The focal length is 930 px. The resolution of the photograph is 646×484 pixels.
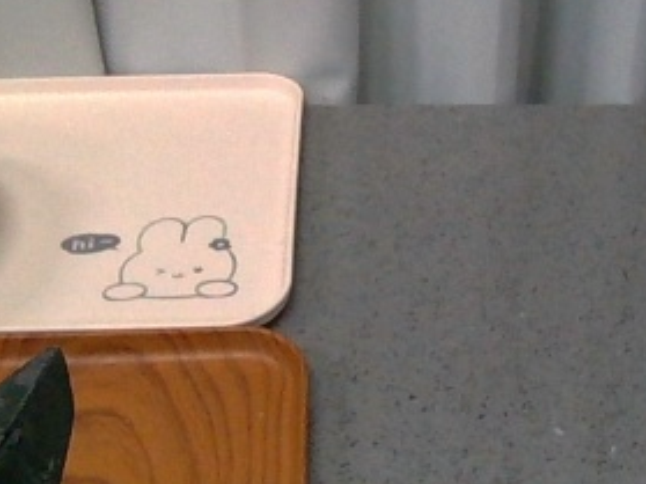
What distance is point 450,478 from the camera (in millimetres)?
378

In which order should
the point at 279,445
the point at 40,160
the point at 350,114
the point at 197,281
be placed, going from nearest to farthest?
the point at 279,445 → the point at 197,281 → the point at 40,160 → the point at 350,114

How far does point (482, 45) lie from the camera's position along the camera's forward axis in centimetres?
62.1

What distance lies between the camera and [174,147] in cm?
59.4

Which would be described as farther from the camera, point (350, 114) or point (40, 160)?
point (350, 114)

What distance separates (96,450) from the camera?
394 mm

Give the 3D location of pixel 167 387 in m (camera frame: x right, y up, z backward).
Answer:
(-0.069, -0.064, -0.422)

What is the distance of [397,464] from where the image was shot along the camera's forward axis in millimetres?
385

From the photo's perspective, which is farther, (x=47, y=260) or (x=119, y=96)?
(x=119, y=96)

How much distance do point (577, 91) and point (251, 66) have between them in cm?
23.6

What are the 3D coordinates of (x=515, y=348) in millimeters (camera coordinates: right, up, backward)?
(91, -50, -437)

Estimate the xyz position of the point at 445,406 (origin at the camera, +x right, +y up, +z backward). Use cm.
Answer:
(5.4, -7.1, -40.9)

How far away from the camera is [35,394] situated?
92 mm

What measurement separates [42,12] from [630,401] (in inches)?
17.69

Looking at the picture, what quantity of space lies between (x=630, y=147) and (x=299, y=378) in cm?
29.3

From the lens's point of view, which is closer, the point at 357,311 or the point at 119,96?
the point at 357,311

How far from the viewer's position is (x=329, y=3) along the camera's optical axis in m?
0.613

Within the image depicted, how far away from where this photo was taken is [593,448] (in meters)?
0.387

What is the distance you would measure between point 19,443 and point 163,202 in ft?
1.526

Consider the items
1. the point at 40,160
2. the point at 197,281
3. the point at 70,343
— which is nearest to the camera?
the point at 70,343

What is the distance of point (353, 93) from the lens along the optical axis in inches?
25.96

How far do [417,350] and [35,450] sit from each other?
35.5cm

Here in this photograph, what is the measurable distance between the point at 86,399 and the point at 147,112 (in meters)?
0.265
